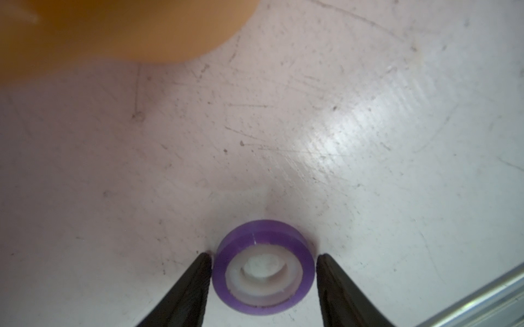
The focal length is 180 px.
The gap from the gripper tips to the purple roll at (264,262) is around 0.5 cm.
